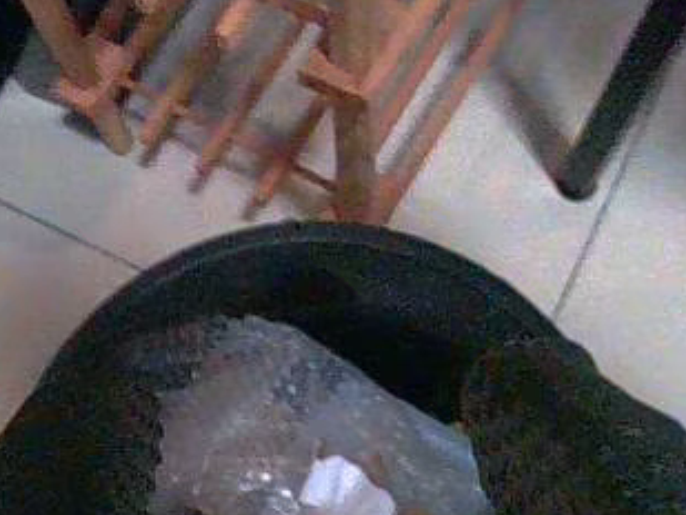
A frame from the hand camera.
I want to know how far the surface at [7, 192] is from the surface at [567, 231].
~39.6 centimeters.

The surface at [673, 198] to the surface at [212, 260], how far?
~39.0 centimeters.

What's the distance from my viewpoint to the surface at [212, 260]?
~37.1 centimeters.

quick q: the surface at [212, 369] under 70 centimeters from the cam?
Yes.

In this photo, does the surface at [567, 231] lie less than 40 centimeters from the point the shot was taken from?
No.

